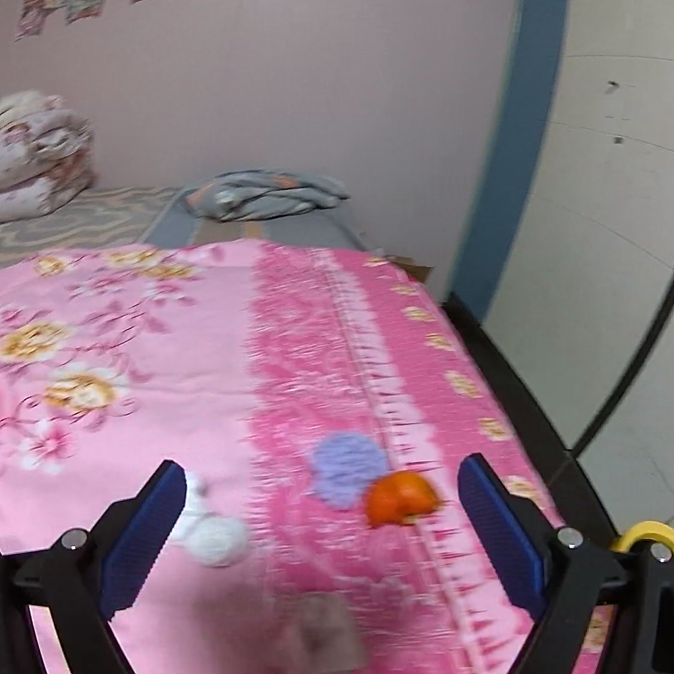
When the grey cloth seen at [232, 196] and the pink flowered bedspread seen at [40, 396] are compared by distance to the camera, the closer is the pink flowered bedspread.
The pink flowered bedspread seen at [40, 396] and the lilac yarn pompom seen at [345, 461] sit about 0.313 metres from each other.
In reality, the lilac yarn pompom is 0.060 metres wide.
